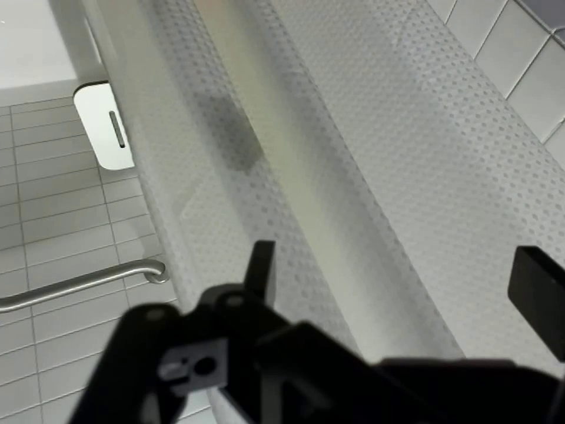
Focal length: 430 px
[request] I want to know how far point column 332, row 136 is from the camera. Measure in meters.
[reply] 0.290 m
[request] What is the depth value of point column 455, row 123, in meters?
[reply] 0.345 m
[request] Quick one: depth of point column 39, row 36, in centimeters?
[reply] 132.8 cm
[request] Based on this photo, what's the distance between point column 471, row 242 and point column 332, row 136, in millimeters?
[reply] 140 mm
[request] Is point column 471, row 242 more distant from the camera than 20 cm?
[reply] Yes
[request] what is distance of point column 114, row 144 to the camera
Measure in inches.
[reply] 49.9 in
